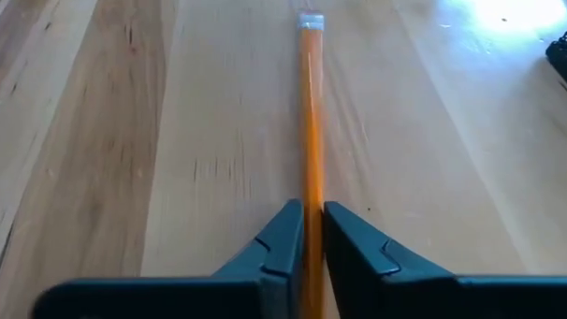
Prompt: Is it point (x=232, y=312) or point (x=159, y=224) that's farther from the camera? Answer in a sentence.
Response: For point (x=232, y=312) versus point (x=159, y=224), the deeper object is point (x=159, y=224).

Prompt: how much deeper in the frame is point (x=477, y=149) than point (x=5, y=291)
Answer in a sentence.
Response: From the viewpoint, point (x=477, y=149) is farther than point (x=5, y=291) by approximately 3.9 centimeters.

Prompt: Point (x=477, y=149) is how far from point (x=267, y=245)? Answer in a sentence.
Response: Point (x=267, y=245) and point (x=477, y=149) sit about 10.6 centimeters from each other.

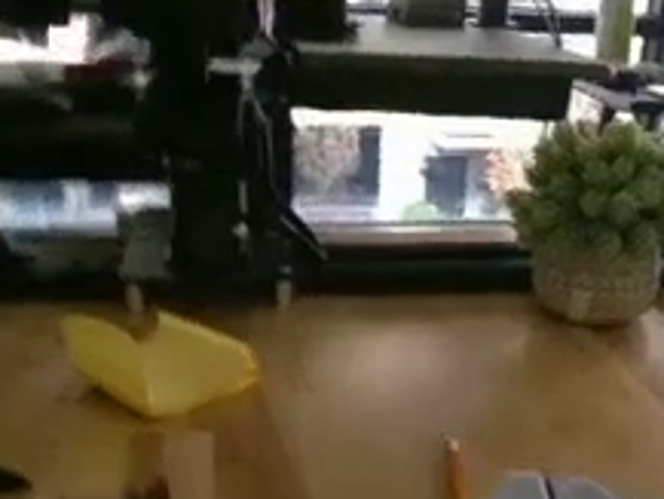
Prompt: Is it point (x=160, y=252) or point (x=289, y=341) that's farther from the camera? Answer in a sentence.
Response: For point (x=160, y=252) versus point (x=289, y=341), the deeper object is point (x=160, y=252).

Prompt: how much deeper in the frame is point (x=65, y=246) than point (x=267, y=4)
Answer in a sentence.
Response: From the viewpoint, point (x=65, y=246) is farther than point (x=267, y=4) by approximately 21.8 centimeters.

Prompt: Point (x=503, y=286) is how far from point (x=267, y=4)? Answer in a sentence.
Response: Point (x=267, y=4) and point (x=503, y=286) sit about 31.3 centimeters from each other.

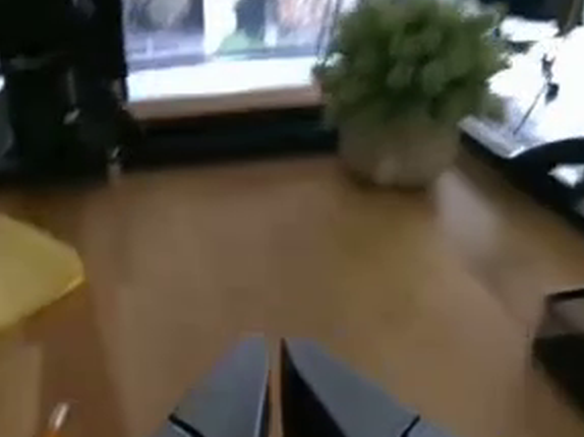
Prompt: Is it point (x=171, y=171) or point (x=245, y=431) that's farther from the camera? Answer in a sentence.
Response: For point (x=171, y=171) versus point (x=245, y=431), the deeper object is point (x=171, y=171).

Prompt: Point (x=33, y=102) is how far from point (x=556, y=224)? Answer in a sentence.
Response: Point (x=556, y=224) and point (x=33, y=102) sit about 40.1 centimeters from each other.

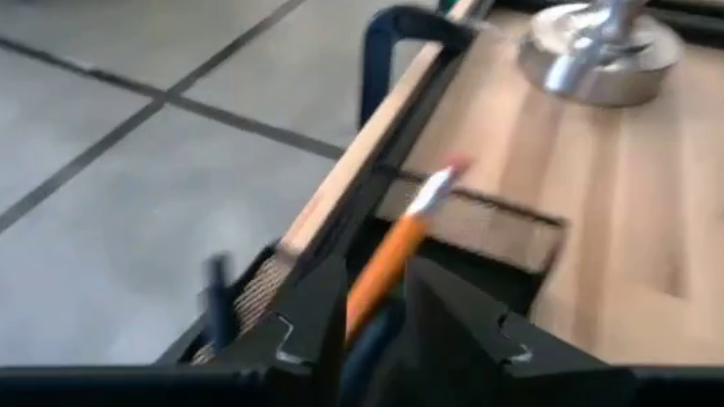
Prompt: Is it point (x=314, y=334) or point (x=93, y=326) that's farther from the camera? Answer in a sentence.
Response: For point (x=314, y=334) versus point (x=93, y=326), the deeper object is point (x=93, y=326).

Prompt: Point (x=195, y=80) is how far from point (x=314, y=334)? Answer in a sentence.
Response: Point (x=314, y=334) and point (x=195, y=80) sit about 208.9 centimeters from each other.

